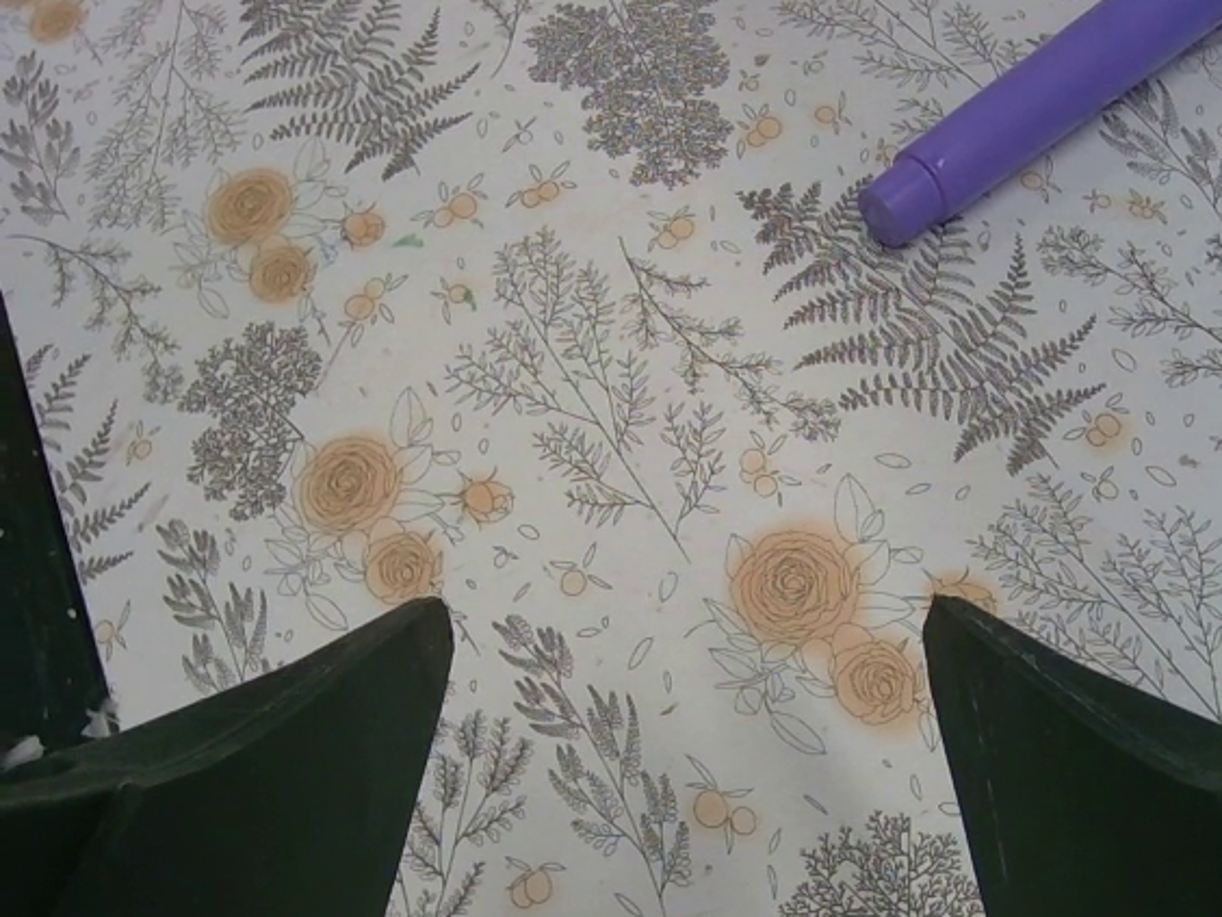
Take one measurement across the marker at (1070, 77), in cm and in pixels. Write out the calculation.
Actual size ≈ 3.2 cm
Endpoints: (1046, 41), (1094, 113)
Apparent size = sqrt((1094 - 1046)^2 + (113 - 41)^2) = 87 px
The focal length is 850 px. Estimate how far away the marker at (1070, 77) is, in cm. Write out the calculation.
Depth = focal length * actual size / apparent size = 850 * 3.2 / 87 = 31.3 cm
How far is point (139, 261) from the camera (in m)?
0.37
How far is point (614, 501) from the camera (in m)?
0.31
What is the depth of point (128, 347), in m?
0.35
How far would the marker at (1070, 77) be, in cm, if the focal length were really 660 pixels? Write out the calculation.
Depth = focal length * actual size / apparent size = 660 * 3.2 / 87 = 24.3 cm
